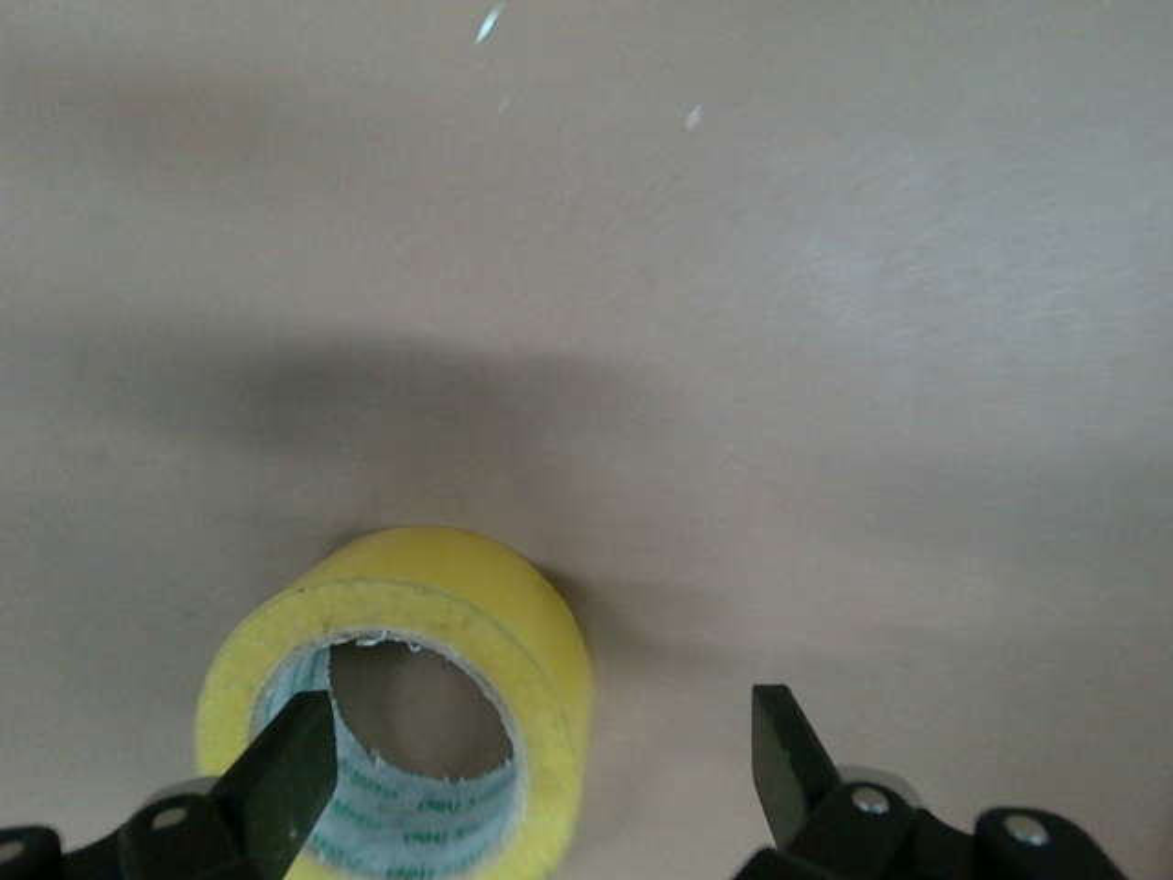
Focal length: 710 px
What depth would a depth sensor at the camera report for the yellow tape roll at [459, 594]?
17.7 centimetres.
